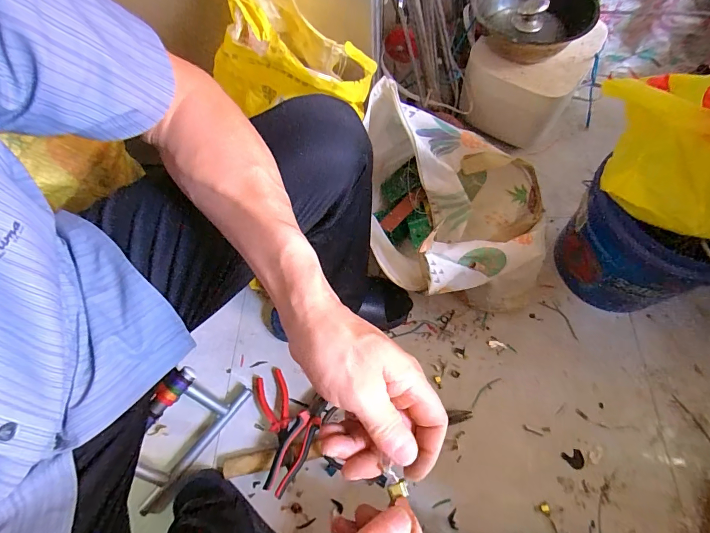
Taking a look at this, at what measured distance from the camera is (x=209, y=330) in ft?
2.576

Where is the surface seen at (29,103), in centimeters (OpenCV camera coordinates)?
(-18.5, -9.4, 21.9)

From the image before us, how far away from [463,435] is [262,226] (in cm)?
57.8

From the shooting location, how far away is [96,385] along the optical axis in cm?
35.8

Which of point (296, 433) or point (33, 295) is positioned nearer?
point (33, 295)

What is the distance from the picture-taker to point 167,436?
0.709m

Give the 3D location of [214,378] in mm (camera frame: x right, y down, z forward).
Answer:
(-279, 223, 769)

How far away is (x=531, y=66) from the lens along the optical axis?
769 mm

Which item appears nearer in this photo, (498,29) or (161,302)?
(161,302)

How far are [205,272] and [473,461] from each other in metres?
0.554

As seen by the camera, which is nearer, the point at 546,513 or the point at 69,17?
the point at 69,17

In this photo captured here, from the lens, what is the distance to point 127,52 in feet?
0.834

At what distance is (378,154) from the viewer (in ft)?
2.426

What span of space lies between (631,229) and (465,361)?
360 mm

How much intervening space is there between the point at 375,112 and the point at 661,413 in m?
0.732

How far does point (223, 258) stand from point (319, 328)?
0.274 m

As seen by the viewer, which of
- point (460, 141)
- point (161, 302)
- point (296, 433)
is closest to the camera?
point (161, 302)

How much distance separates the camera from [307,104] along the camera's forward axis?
0.367 meters

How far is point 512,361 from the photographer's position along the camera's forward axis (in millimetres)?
718

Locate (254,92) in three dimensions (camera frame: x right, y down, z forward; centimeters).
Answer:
(-14.3, -24.9, 53.2)

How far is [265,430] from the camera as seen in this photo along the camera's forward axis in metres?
0.721

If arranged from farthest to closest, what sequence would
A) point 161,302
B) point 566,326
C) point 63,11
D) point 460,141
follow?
point 566,326 → point 460,141 → point 161,302 → point 63,11

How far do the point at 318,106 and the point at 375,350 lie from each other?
9.70 inches
